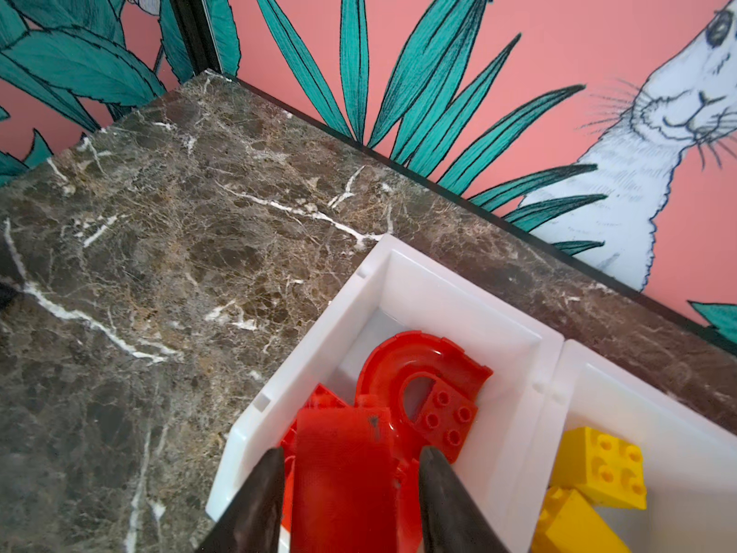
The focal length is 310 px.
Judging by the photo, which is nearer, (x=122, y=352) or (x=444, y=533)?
(x=444, y=533)

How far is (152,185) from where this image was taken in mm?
317

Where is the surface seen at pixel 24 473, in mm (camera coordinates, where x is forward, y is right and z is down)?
(184, -226, 120)

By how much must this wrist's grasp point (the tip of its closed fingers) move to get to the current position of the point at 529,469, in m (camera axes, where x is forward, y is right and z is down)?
(0.052, 0.080, 0.030)

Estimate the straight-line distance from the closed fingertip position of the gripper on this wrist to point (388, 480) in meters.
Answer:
0.015

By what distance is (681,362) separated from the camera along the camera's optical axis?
0.270 meters

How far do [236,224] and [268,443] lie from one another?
206 mm

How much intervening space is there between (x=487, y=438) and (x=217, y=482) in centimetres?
14.5

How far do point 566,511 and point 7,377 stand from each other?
0.384m

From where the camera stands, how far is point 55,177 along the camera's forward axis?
1.021 ft

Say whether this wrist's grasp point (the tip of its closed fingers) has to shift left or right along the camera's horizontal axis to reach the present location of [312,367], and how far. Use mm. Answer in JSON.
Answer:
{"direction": "left", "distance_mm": 25}

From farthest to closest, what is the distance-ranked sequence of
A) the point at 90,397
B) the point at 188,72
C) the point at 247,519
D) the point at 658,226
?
the point at 188,72
the point at 658,226
the point at 90,397
the point at 247,519

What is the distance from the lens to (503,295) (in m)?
0.287

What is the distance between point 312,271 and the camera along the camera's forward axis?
11.11 inches

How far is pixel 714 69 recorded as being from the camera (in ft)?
0.715

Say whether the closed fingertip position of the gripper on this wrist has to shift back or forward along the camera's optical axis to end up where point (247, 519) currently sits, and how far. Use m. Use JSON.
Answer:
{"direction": "back", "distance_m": 0.028}

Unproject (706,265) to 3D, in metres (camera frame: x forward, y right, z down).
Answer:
(0.287, 0.290, -0.009)

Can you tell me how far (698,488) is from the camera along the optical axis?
184 millimetres

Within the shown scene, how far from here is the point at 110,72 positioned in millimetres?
380

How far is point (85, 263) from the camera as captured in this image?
26.4 cm

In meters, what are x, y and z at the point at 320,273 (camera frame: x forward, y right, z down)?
(0.282, -0.045, -0.002)

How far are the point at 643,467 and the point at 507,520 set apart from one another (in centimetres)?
12.8

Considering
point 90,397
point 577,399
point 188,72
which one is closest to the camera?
point 577,399

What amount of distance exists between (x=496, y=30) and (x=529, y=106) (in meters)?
0.063

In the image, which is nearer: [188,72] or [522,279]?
[522,279]

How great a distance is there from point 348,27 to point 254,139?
5.88 inches

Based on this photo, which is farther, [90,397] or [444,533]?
[90,397]
